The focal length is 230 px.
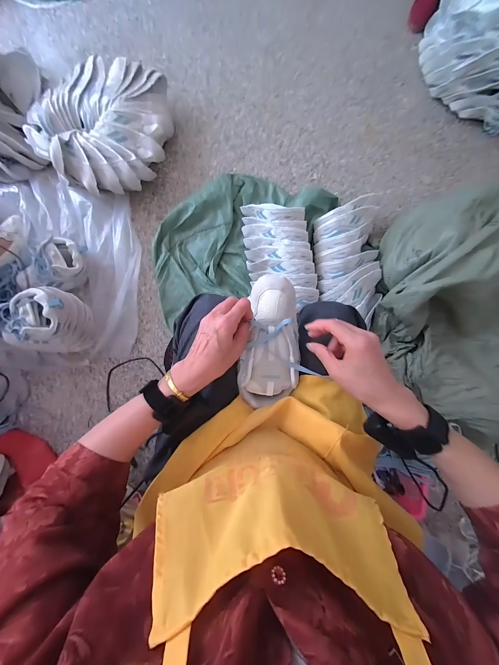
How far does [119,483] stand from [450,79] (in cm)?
146.5

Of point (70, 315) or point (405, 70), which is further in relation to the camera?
point (405, 70)

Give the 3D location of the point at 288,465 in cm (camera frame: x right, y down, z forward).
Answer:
(4.7, 16.1, 28.3)

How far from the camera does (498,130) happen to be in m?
0.864

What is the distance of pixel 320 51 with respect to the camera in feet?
3.044

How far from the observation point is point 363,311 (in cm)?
73.6

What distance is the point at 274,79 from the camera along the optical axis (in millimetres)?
911

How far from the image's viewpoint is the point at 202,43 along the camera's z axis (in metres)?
0.922

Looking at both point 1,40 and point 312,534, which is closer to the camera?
point 312,534

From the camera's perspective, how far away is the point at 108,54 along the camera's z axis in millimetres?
890

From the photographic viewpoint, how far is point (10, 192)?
2.613 feet

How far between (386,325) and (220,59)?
3.907 feet

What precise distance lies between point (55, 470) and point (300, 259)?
0.700 m

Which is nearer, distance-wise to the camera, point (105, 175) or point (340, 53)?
point (105, 175)

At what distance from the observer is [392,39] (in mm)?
924

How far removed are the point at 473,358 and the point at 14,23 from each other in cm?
205.1

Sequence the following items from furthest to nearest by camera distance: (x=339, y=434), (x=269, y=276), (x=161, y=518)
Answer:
(x=269, y=276) > (x=339, y=434) > (x=161, y=518)

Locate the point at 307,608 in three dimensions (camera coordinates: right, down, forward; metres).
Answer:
(0.042, 0.201, 0.171)

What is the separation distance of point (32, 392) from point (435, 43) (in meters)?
1.833

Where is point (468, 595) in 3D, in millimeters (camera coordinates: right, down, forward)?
(233, 279, 249)

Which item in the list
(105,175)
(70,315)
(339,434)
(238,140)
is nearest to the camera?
(339,434)

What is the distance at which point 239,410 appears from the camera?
1.264ft

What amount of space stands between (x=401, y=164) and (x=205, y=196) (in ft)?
2.466
